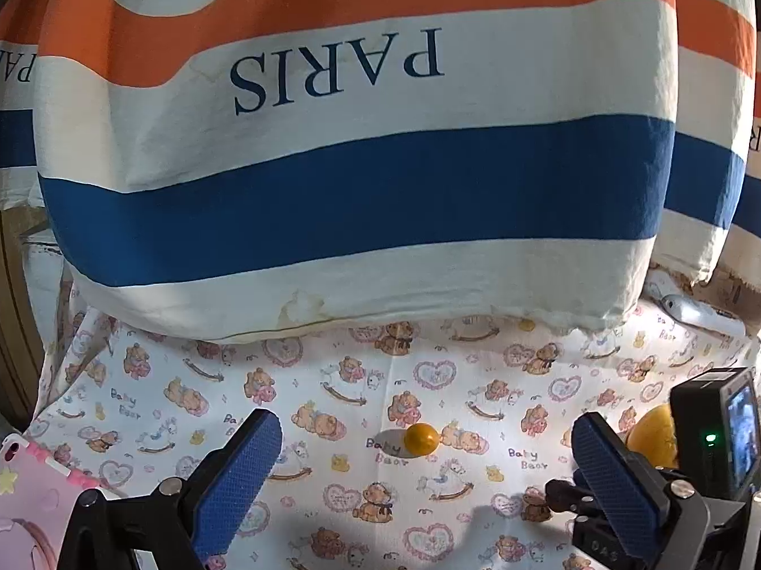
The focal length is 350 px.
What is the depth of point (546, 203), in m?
0.17
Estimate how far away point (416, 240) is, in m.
0.19
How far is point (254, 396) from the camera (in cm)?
27.9
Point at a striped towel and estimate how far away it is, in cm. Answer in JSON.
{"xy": [295, 132], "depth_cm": 16.8}
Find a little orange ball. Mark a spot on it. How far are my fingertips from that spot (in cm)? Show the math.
Where the fingertips would meet: at (423, 402), depth ≈ 13.1 cm
Little orange ball: at (420, 438), depth ≈ 27.5 cm
Forward = object depth - fingertip depth = 27.5 - 13.1 = 14.4 cm
Right of the fingertips ≈ -0.2 cm
Down from the fingertips ≈ 7.0 cm
Total distance = √(forward² + right² + down²) = √(14.4² + (-0.2)² + 7.0²) = 16.0 cm
